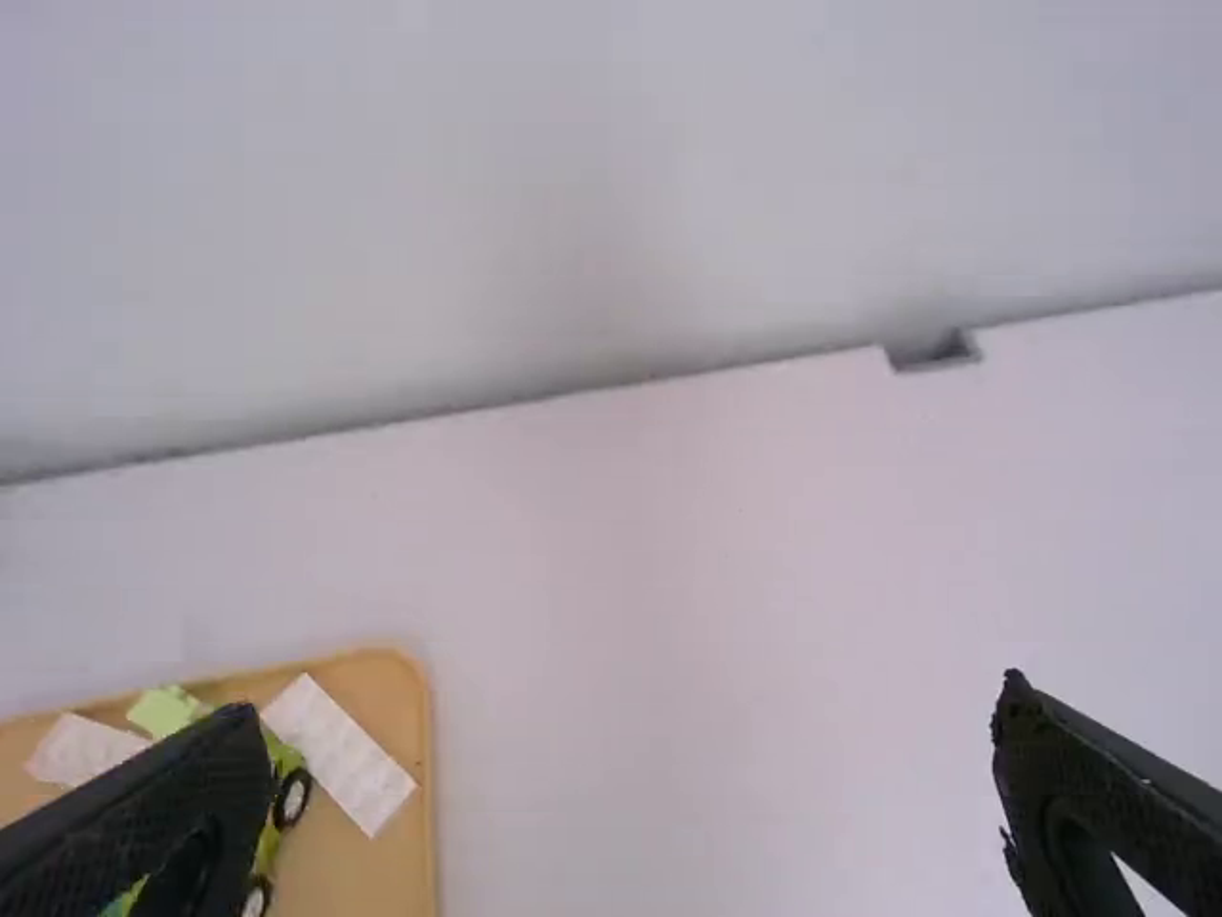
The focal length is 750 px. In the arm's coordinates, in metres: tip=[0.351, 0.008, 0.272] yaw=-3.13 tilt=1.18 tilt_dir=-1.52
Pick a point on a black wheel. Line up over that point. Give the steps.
Black wheel: at (294, 791)
Where the gripper would land: below the picture
Offset right in the picture ≈ -0.194 m
Offset up in the picture ≈ 0.084 m
Picture right, in the arm's axes = (cos(yaw), sin(yaw)) = (cos(-3.13), sin(-3.13)) = (-1.000, -0.012)
Picture up, in the arm's axes = (-sin(yaw), cos(yaw)) = (0.012, -1.000)
Move = offset right × picture right + offset up × picture up = -0.194 × (-1.000, -0.012) + 0.084 × (0.012, -1.000) = (0.195, -0.082) m
Target = tip + move = (0.351, 0.008) + (0.195, -0.082) = (0.546, -0.074) m
Length of the move = √(0.195² + (-0.082)²) = 0.212 m
Lined up to begin with (within 0.02 m)? 0.212 ≥ 0.02, so no
